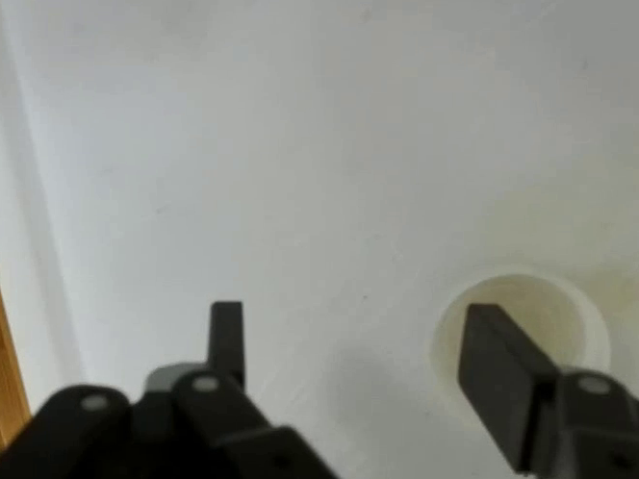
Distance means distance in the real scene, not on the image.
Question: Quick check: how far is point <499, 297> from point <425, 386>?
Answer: 33 mm

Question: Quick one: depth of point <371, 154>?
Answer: 201 mm

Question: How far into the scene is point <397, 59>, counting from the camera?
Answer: 198 mm

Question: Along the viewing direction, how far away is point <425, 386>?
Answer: 209 mm

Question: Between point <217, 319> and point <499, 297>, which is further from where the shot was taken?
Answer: point <499, 297>

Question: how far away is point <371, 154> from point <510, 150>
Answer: 37 mm

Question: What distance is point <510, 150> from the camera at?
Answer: 201 mm

